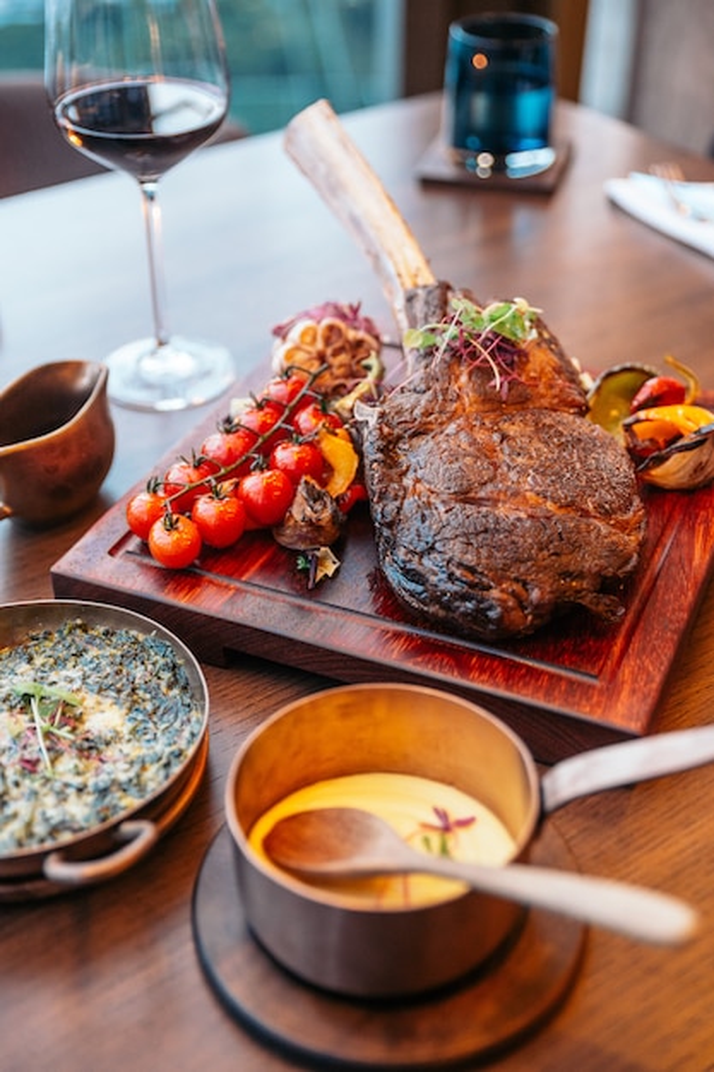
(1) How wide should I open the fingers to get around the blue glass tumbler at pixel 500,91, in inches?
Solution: 3 inches.
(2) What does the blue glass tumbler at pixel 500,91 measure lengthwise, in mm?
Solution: 112 millimetres.
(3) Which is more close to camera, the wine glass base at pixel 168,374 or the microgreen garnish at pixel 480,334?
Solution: The microgreen garnish.
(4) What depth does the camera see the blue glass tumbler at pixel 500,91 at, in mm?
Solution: 1256 millimetres.
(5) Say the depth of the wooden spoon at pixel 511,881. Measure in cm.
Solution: 65 centimetres.
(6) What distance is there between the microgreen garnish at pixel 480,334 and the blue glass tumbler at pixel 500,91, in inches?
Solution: 16 inches.
